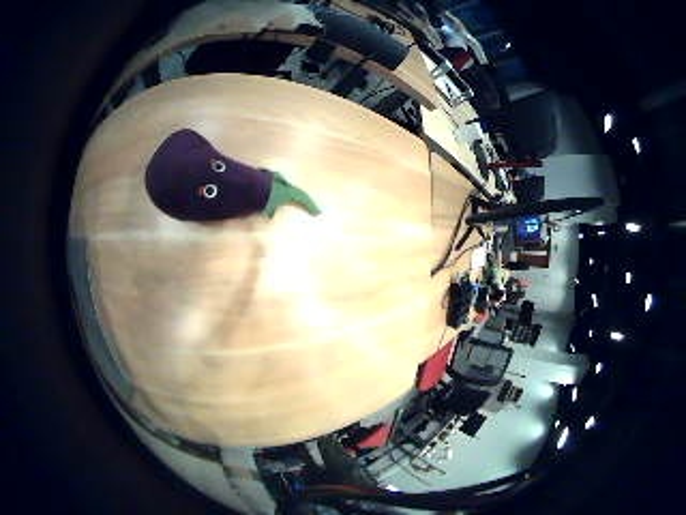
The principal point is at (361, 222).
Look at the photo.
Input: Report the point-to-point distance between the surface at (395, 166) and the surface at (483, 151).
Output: approximately 1019mm
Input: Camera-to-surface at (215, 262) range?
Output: approximately 152mm
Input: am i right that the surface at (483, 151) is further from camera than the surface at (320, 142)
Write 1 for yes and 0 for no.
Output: 1
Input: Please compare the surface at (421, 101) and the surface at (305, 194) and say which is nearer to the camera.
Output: the surface at (305, 194)
